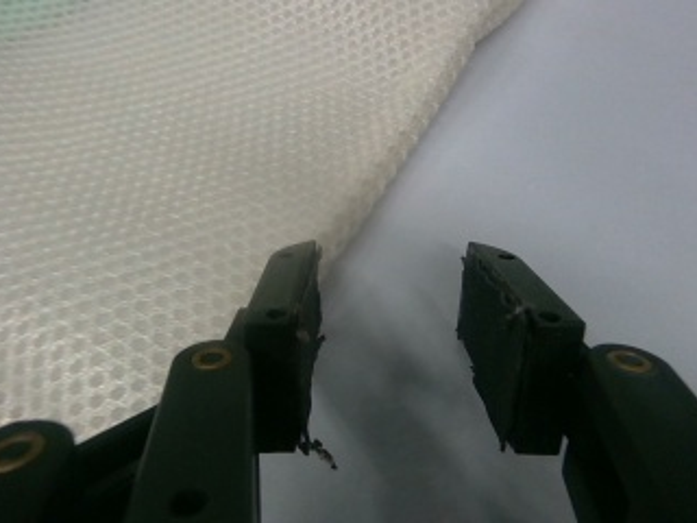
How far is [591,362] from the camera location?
0.225 feet

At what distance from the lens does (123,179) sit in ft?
0.432

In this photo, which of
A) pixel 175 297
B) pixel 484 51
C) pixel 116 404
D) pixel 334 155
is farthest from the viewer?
pixel 484 51

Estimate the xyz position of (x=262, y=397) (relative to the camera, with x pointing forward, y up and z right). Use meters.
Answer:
(0.073, -0.021, -0.013)

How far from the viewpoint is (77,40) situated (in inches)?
6.11

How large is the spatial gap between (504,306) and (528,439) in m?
0.021

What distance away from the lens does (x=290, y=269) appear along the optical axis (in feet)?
0.284

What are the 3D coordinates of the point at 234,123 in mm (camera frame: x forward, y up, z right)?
(140, 41, -34)

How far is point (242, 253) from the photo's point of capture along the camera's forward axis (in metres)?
0.120

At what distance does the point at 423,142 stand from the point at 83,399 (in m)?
0.110

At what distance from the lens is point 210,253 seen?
0.394 feet

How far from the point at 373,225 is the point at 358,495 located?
0.066m

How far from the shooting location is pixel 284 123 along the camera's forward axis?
140mm

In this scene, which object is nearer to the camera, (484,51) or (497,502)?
(497,502)

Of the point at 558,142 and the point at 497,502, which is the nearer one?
the point at 497,502

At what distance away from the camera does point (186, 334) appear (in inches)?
3.89

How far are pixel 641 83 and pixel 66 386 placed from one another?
186 millimetres

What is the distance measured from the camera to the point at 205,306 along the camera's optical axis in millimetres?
103

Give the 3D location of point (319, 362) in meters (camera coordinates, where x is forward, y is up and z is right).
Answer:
(0.112, -0.024, -0.007)

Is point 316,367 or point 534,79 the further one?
point 534,79

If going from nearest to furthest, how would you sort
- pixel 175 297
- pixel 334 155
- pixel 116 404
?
pixel 116 404 → pixel 175 297 → pixel 334 155

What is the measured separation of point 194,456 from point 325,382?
0.194 feet

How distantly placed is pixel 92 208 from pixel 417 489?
0.108m
